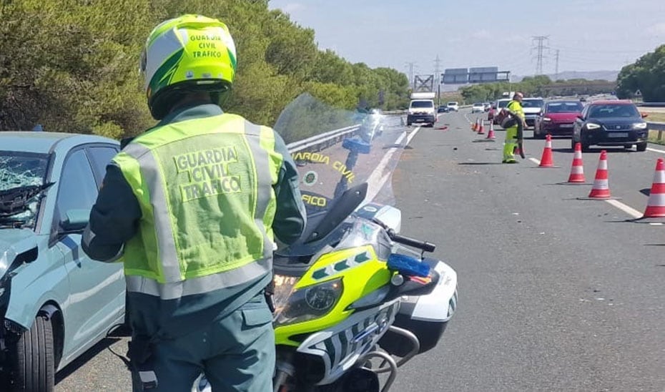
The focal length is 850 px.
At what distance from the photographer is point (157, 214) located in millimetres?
2494

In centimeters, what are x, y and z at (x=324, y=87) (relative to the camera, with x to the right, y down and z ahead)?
(-33, -430, 3369)

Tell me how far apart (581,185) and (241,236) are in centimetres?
1450

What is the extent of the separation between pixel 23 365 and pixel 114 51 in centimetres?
829

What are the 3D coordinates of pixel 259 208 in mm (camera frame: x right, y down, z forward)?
(-231, 39, 2680)

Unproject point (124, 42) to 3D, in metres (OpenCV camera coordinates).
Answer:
(-3.26, -2.40, 13.30)

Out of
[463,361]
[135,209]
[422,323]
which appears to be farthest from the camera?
[463,361]

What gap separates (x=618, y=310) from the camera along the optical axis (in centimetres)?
696

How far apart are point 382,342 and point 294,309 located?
0.64m

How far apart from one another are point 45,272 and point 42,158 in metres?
1.04

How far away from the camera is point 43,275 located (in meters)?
4.73

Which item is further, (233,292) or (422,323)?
(422,323)

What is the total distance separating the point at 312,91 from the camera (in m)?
31.7

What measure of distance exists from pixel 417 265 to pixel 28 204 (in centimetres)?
273

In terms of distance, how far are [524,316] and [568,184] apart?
397 inches

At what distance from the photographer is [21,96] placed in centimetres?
1188

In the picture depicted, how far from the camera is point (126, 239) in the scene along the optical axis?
101 inches

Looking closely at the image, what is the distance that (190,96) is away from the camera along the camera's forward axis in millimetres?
2709

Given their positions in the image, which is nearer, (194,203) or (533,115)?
(194,203)

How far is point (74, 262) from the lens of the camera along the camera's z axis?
5133mm

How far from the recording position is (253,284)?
8.69ft

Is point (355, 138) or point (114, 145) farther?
point (114, 145)

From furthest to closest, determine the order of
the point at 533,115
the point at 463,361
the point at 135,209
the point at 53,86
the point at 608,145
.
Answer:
the point at 533,115
the point at 608,145
the point at 53,86
the point at 463,361
the point at 135,209
